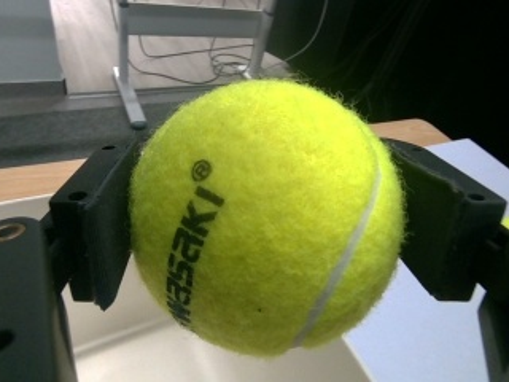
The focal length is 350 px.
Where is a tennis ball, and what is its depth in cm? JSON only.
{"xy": [266, 215], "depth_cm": 6.9}
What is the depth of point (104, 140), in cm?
147.8
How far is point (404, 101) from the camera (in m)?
1.557
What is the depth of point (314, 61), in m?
1.971
